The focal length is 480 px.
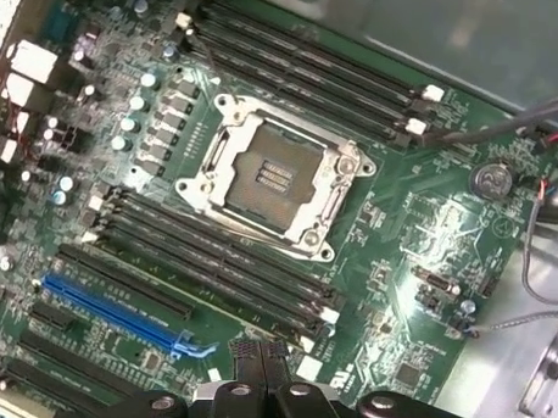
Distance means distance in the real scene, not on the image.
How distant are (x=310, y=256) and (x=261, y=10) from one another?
148 mm

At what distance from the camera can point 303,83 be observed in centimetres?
28.2

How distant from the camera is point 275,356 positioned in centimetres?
14.3

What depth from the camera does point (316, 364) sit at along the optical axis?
290 millimetres

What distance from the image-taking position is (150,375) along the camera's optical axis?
0.291 m

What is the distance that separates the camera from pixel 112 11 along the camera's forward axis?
11.15 inches

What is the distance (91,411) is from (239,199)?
15.8 centimetres

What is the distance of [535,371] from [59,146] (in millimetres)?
323

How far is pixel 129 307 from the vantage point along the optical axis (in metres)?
0.289

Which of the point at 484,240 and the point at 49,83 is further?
the point at 484,240

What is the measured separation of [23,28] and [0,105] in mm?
46

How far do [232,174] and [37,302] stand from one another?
145 millimetres

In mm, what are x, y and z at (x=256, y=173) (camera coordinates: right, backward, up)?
(-14, -284, 21)

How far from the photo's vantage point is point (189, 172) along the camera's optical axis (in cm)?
28.7

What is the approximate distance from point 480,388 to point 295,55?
0.232 metres

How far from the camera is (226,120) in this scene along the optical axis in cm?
28.1

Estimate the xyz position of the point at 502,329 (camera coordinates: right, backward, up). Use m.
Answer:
(0.136, -0.305, -0.074)

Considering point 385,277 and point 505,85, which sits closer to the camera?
point 505,85

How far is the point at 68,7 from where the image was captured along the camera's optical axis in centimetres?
28.0

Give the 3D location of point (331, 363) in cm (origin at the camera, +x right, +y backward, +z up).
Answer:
(3.1, -29.0, -9.3)
